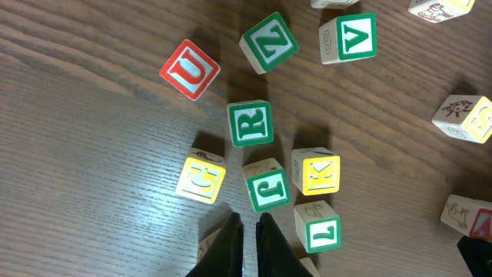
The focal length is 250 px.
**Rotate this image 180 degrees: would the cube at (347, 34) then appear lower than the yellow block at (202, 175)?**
yes

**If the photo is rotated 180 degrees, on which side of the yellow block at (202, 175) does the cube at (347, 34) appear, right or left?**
left

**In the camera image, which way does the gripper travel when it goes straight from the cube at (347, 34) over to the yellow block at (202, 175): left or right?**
left

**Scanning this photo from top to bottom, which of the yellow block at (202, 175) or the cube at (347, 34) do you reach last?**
the yellow block

